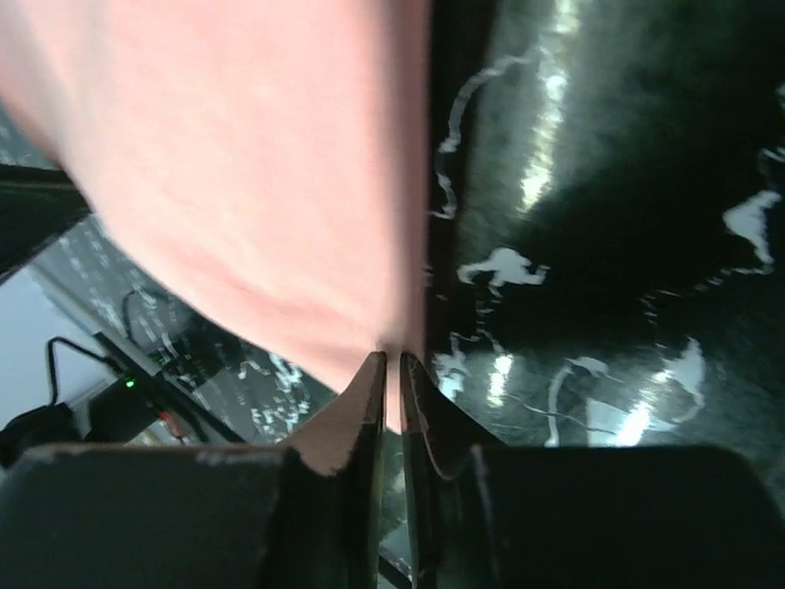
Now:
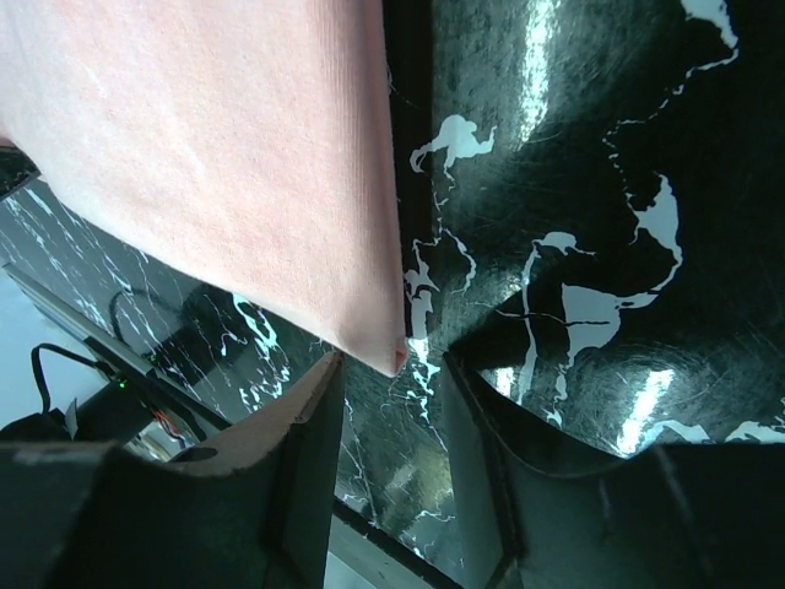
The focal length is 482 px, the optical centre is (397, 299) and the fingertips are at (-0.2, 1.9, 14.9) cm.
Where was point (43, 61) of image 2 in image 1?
[112, 138]
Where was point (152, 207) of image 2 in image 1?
[196, 267]
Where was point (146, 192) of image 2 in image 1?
[192, 253]
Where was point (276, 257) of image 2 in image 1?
[314, 325]
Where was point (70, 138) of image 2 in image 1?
[125, 195]
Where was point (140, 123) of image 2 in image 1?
[194, 204]
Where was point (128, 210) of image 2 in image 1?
[172, 262]
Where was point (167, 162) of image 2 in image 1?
[216, 238]
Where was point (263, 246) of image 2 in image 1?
[302, 315]
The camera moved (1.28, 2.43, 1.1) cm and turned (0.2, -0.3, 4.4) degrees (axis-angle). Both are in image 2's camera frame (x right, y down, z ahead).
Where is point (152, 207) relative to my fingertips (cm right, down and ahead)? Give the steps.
Match in image 1: (196, 267)
Lens distortion: small
With the camera's turn undone = (196, 267) rotated by (-0.2, 0.3, -4.4) degrees = (197, 284)
Parallax in y = 284 − 207 = 77 px
Pixels from centre = 284 − 299 = -15 px
Depth = (focal length × move down − pixels from centre × move ahead) ÷ parallax = (482 × 2.43 − (-15) × 1.1) ÷ 77 = (1171.26 − (-16.5)) ÷ 77 = 1187.76 ÷ 77 = 15.4 cm
Right of the camera = (x − centre x) × depth ÷ focal length = (152 − 397) × 15.4 ÷ 482 = -7.8 cm
Down from the camera = (y − centre y) × depth ÷ focal length = (207 − 299) × 15.4 ÷ 482 = -2.9 cm
Offset = (right, down, depth) − fingertips = (-7.8, -2.9, 15.4) − (-0.2, 1.9, 14.9) = (-7.6, -4.8, 0.5) cm
Between the fingers? no
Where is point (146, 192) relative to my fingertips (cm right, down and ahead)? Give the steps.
Match in image 1: (192, 253)
Lens distortion: small
With the camera's turn undone = (192, 253) rotated by (-0.2, 0.3, -4.4) degrees = (192, 271)
Parallax in y = 271 − 192 = 79 px
Pixels from centre = 271 − 299 = -28 px
Depth = (focal length × move down − pixels from centre × move ahead) ÷ parallax = (482 × 2.43 − (-28) × 1.1) ÷ 79 = (1171.26 − (-30.8)) ÷ 79 = 1202.06 ÷ 79 = 15.2 cm
Right of the camera = (x − centre x) × depth ÷ focal length = (146 − 397) × 15.2 ÷ 482 = -7.9 cm
Down from the camera = (y − centre y) × depth ÷ focal length = (192 − 299) × 15.2 ÷ 482 = -3.4 cm
Offset = (right, down, depth) − fingertips = (-7.9, -3.4, 15.2) − (-0.2, 1.9, 14.9) = (-7.7, -5.3, 0.3) cm
Between the fingers? no
